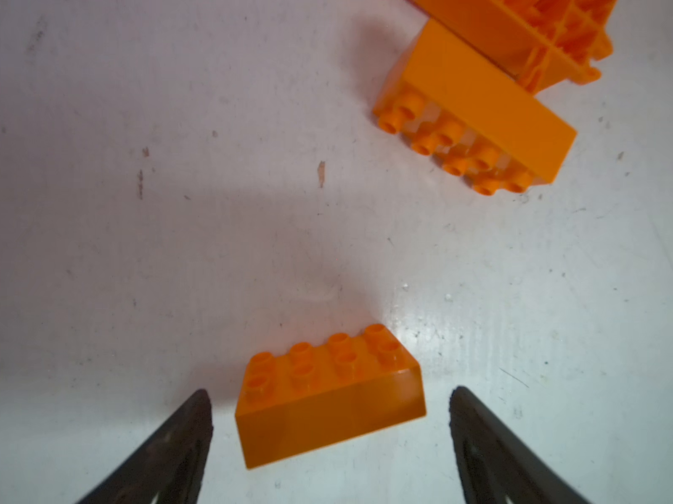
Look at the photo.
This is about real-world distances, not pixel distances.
how far is it the spot at (x=345, y=350) to the spot at (x=80, y=410)
Say it as you would aloud.
=> eleven centimetres
the depth at the spot at (x=500, y=81)? Say it as you would aloud.
=> nine centimetres
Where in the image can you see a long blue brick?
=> no long blue brick in view
is there an orange brick here
=> yes
